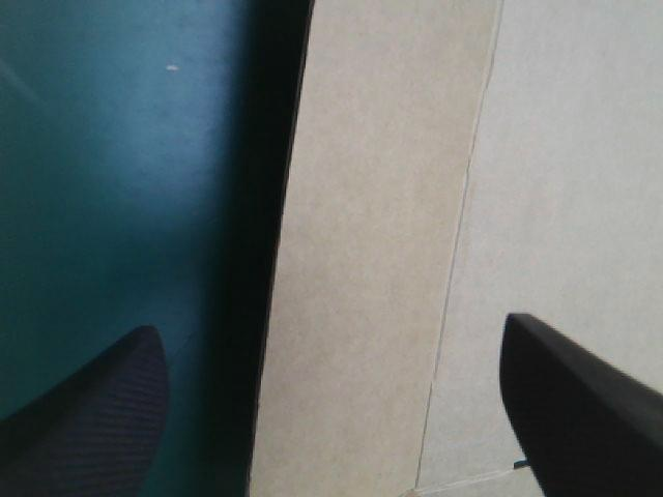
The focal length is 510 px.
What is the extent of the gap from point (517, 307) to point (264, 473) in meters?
0.153

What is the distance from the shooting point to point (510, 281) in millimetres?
250

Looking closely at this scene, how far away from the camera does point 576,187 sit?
26.0cm

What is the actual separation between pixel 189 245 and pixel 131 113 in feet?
0.154

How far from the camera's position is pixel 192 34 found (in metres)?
0.169

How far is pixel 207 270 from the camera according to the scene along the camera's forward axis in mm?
180

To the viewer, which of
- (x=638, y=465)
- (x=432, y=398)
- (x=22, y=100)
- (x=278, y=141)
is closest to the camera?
(x=638, y=465)

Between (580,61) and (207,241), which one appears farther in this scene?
(580,61)

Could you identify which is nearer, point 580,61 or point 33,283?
point 33,283

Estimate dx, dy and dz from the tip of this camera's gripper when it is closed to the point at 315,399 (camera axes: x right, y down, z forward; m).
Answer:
(-0.005, 0.027, 0.050)

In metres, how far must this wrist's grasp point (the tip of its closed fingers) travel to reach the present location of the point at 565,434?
0.050

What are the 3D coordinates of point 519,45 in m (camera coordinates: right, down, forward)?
(0.085, -0.079, 0.228)

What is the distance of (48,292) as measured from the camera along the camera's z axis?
159mm

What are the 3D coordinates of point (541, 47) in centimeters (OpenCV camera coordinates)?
(9.7, -8.0, 23.5)

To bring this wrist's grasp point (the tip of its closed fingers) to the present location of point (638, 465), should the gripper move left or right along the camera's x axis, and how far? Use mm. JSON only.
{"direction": "right", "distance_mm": 41}

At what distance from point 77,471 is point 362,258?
0.112 metres

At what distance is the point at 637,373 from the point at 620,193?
11.5cm

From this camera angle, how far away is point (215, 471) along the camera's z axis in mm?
192

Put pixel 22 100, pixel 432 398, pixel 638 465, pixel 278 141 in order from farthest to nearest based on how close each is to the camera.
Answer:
1. pixel 432 398
2. pixel 278 141
3. pixel 22 100
4. pixel 638 465

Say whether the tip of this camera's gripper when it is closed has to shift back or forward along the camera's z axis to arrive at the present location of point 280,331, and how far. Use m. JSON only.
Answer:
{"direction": "forward", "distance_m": 0.034}

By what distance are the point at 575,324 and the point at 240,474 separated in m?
0.189

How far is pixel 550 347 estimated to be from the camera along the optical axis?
3.87 inches

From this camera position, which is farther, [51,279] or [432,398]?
[432,398]

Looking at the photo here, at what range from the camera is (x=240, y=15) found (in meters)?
0.174

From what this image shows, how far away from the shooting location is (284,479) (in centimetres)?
16.5

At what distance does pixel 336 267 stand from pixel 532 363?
0.252 ft

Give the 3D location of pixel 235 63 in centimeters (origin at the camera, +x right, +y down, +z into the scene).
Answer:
(-3.1, -5.5, 17.6)
